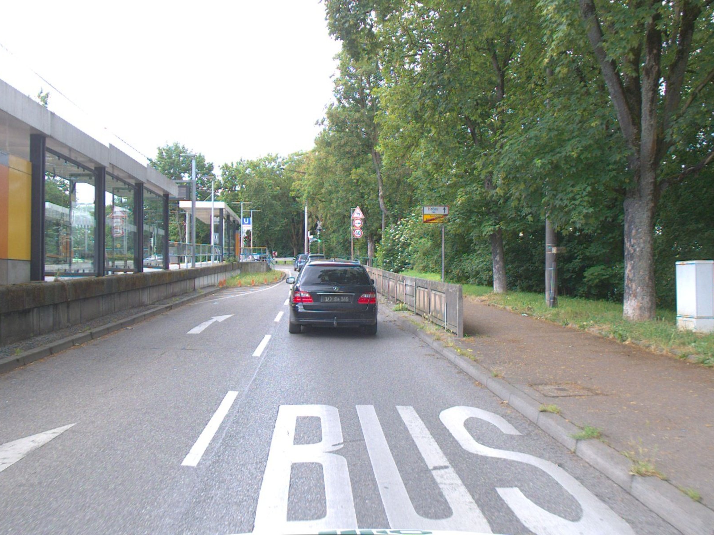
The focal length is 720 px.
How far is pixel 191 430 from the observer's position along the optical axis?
21.2 ft

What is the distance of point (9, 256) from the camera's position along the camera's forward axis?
426 inches

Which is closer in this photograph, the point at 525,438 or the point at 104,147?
the point at 525,438

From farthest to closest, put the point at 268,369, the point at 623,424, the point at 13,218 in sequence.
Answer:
1. the point at 13,218
2. the point at 268,369
3. the point at 623,424

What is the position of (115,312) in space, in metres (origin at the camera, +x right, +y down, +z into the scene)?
(-5.44, 0.96, 16.13)

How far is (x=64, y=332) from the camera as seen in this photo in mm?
12500

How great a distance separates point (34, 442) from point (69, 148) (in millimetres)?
8312

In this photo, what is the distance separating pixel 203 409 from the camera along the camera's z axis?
7.32 metres

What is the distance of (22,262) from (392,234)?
3617 cm

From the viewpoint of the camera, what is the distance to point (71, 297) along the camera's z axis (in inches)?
504

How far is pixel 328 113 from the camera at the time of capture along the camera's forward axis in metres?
48.1

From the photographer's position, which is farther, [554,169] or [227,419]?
[554,169]

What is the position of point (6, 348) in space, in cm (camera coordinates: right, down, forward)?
(-499, 110, 1014)

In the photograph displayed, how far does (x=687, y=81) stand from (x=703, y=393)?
29.0 feet

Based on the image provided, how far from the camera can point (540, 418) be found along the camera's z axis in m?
7.04

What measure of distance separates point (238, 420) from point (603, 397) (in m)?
3.73

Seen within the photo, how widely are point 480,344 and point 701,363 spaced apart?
11.8ft

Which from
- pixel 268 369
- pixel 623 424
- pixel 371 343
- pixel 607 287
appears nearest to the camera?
pixel 623 424

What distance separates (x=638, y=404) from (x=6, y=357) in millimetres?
7794

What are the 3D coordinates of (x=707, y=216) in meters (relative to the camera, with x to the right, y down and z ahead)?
(7.85, -1.09, 16.37)

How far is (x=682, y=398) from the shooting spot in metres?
7.25

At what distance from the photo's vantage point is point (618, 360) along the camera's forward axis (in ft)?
32.3

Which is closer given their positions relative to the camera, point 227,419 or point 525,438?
point 525,438
